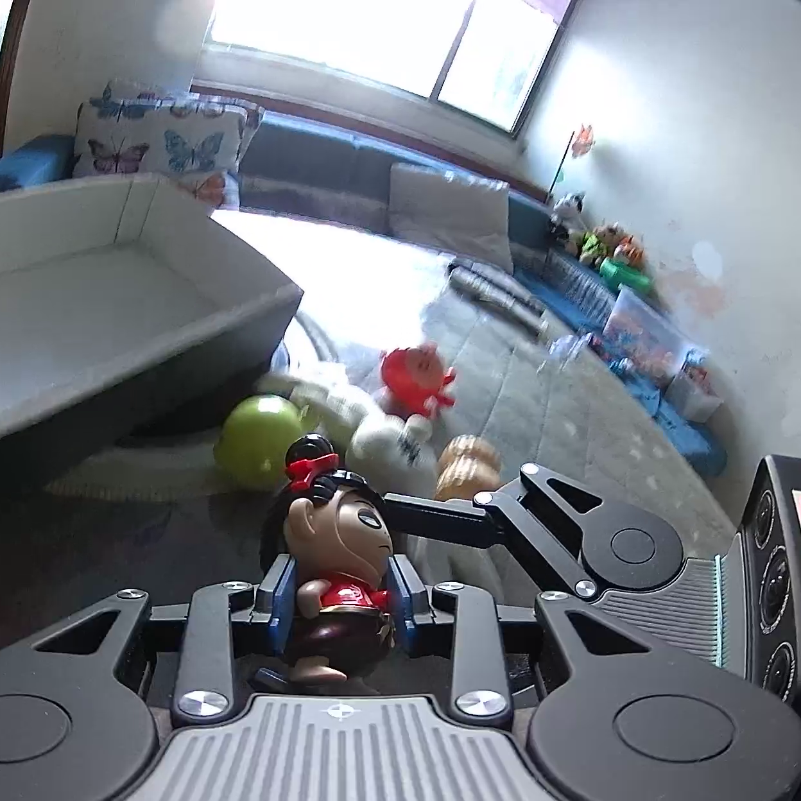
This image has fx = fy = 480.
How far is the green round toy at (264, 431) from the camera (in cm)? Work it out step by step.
Physical size ≈ 4.9 cm
Edge pixels: (236, 481), (283, 398)
Size in pixels = √((283 - 236)² + (481 - 398)²) = 95 px
Depth = focal length × physical size / size in pixels = 480 × 4.9 / 95 = 24.8 cm
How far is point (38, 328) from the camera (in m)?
0.26
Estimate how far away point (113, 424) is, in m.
0.24
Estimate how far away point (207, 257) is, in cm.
35.6
